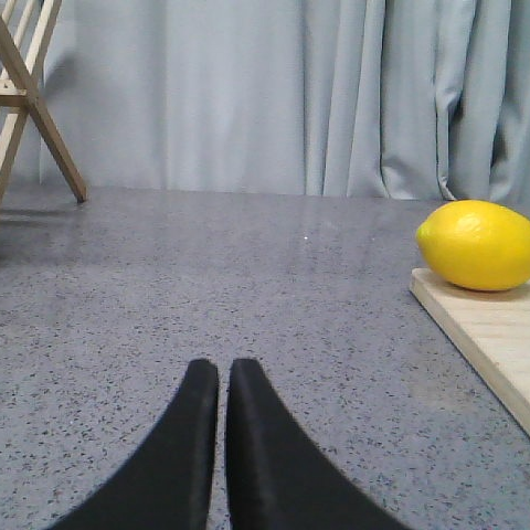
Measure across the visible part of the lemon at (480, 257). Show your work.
Actual size ≈ 6.3 cm
Edge pixels: (480, 201), (480, 289)
Size in the image = 289 - 201 = 88 px
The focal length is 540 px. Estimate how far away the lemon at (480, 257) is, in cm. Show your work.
Depth = focal length · actual size / size in the image = 540 · 6.3 / 88 = 38.7 cm
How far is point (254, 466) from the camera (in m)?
0.078
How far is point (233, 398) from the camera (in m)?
0.101
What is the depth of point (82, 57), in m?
0.709
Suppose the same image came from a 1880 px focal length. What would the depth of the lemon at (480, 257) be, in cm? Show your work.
Depth = focal length · actual size / size in the image = 1880 · 6.3 / 88 = 134.6 cm
